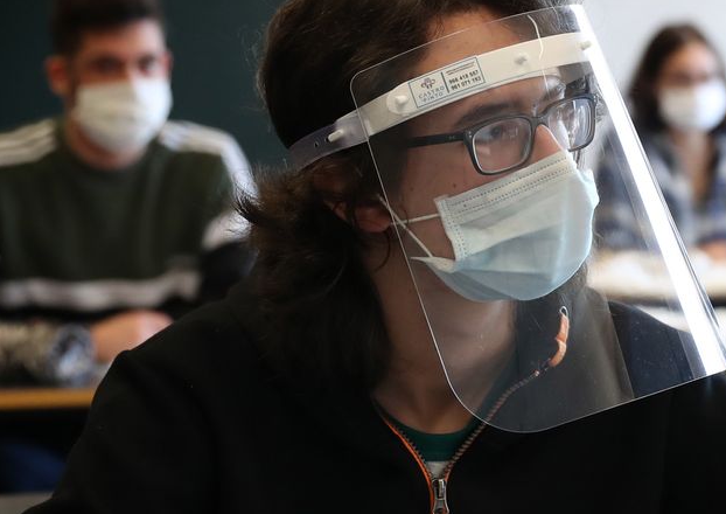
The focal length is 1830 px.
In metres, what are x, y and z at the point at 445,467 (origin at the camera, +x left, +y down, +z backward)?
(-0.06, 0.16, -1.38)

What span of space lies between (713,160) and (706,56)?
293mm

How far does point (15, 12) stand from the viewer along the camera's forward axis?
5527 mm

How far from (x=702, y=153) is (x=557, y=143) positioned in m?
4.00

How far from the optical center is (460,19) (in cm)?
133

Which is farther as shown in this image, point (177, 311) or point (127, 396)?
point (177, 311)

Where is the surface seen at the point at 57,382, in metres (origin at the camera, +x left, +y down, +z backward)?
(0.52, 0.21, -3.12)

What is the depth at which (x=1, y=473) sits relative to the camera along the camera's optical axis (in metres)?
3.27

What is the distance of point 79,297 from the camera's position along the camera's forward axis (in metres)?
3.67

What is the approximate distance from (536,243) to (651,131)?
4.04 m

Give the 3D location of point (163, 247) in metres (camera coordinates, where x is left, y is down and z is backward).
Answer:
(0.40, -0.02, -3.74)

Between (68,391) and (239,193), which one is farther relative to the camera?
(68,391)

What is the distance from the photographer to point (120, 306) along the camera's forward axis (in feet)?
12.1

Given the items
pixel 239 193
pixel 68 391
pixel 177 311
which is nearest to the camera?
pixel 239 193

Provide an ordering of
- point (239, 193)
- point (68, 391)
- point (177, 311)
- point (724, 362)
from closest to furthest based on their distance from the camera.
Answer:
point (724, 362), point (239, 193), point (68, 391), point (177, 311)

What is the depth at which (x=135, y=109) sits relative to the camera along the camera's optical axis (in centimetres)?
372

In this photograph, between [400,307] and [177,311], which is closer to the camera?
[400,307]

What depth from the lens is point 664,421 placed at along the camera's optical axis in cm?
140

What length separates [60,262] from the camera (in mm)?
3688

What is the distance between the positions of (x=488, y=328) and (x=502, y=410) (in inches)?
2.4

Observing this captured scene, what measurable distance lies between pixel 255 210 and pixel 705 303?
38 centimetres

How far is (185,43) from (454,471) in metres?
4.38

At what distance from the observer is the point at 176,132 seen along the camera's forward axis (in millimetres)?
3890
